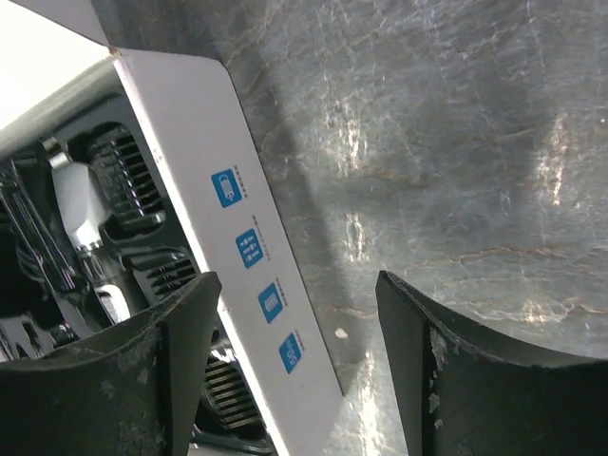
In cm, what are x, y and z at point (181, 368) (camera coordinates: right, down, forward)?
(-3.3, 3.9, 10.3)

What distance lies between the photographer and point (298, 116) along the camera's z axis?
0.580ft

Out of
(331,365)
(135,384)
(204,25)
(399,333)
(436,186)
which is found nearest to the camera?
(135,384)

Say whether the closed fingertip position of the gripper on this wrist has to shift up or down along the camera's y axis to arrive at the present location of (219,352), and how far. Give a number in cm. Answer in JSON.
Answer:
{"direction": "down", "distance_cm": 3.8}

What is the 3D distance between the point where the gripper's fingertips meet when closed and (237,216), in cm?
4.4

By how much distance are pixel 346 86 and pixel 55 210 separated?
180mm

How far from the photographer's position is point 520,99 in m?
0.136

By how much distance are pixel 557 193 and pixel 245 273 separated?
5.17 inches

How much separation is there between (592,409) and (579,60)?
128mm

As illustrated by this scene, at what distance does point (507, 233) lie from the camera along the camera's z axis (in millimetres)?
154

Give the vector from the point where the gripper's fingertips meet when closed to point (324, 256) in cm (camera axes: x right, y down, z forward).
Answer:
(1.4, -0.6, 4.9)

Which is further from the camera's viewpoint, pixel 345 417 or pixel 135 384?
pixel 345 417

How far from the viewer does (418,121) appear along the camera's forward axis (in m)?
0.154

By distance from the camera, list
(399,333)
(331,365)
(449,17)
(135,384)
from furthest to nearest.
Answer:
(331,365)
(449,17)
(399,333)
(135,384)

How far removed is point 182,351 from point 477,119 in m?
0.134

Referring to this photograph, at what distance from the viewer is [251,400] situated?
0.180 metres

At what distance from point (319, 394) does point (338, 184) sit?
115mm

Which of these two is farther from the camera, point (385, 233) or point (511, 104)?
point (385, 233)

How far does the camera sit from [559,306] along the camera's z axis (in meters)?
0.156

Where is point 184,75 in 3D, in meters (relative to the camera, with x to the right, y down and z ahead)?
(-0.050, -0.066, 0.158)

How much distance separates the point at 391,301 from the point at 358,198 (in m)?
0.066

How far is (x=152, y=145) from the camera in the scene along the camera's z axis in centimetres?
14.1

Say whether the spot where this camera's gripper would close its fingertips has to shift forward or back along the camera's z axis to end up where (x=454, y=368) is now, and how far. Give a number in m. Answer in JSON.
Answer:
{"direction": "back", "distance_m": 0.074}

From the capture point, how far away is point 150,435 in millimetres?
82

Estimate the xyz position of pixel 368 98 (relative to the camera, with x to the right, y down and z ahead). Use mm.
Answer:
(28, -56, 160)

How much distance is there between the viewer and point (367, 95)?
16.0 centimetres

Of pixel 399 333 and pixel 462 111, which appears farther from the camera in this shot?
pixel 462 111
